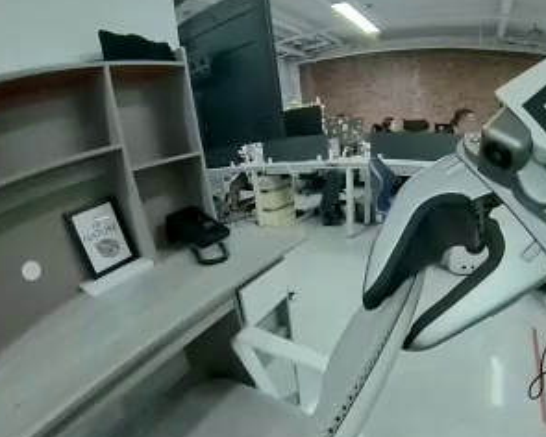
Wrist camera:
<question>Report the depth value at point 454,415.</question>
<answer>around 79.0 centimetres</answer>
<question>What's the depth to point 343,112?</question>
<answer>around 576.3 centimetres</answer>
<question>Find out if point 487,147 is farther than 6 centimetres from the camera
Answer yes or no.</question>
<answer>yes</answer>
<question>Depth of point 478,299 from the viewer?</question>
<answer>around 12.5 centimetres</answer>
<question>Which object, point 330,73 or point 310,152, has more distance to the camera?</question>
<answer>point 330,73</answer>
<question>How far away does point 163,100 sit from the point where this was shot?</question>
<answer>around 93.6 centimetres</answer>
